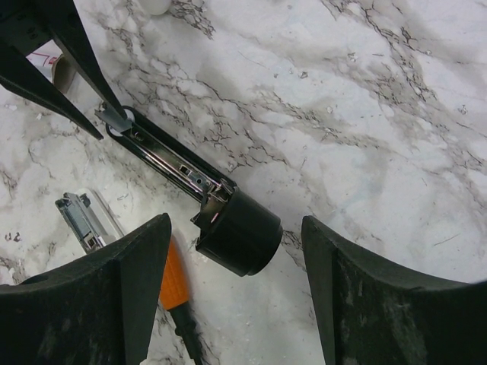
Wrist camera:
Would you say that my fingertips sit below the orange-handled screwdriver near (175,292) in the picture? No.
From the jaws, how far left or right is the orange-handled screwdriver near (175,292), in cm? Around 5.0 centimetres to the left.
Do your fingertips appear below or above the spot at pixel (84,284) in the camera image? In the camera image, the fingertips are above the spot at pixel (84,284).
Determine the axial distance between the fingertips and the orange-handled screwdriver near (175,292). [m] 0.006 metres forward.
